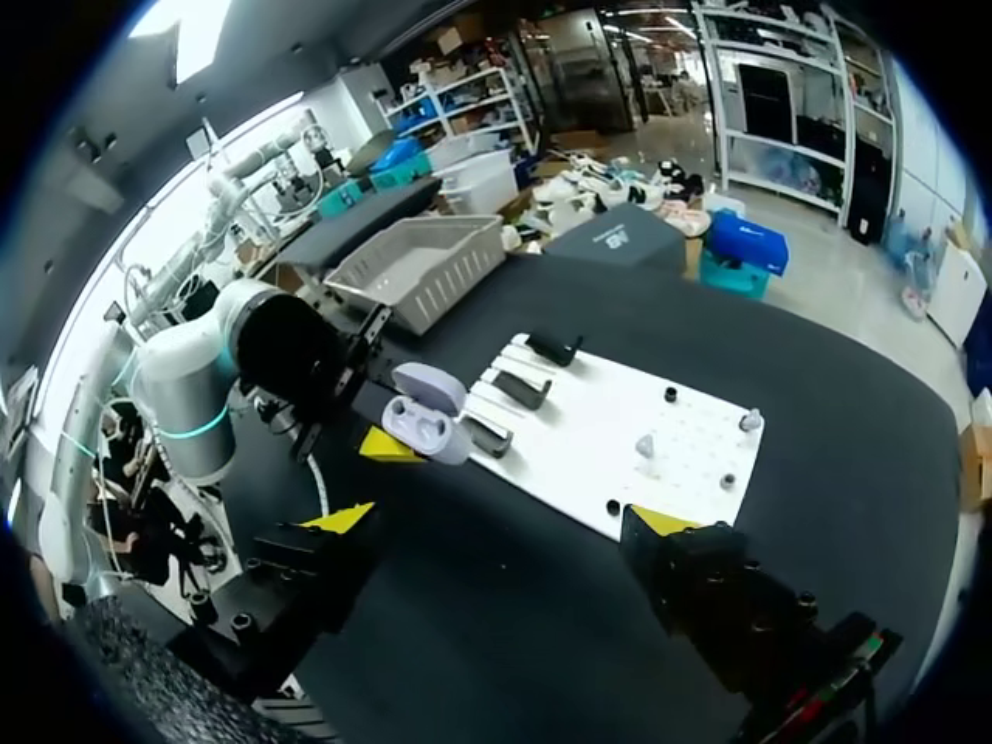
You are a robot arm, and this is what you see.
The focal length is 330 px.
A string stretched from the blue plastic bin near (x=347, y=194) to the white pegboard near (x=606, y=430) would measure 224 cm.
